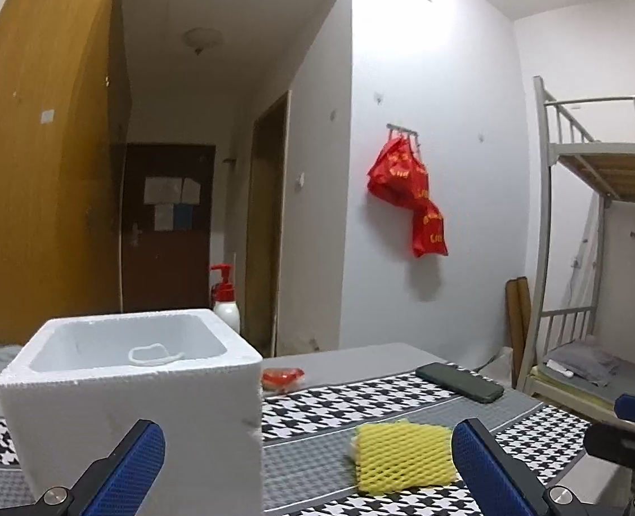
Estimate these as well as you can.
Q1. What is the true 3D distance from pixel (385, 107) to pixel (115, 405)? Round it.
A1. 1.8 metres or so.

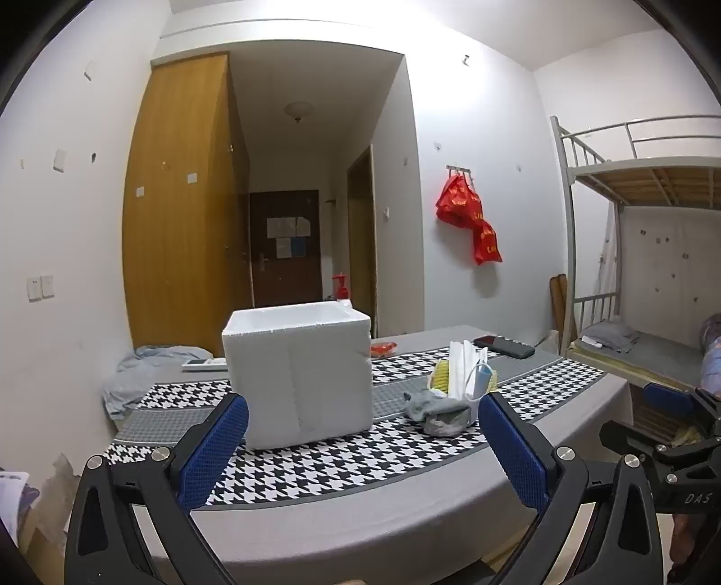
Q2. What is the true 3D distance from pixel (335, 533) to pixel (380, 247)? Round it.
A2. 2.2 metres or so.

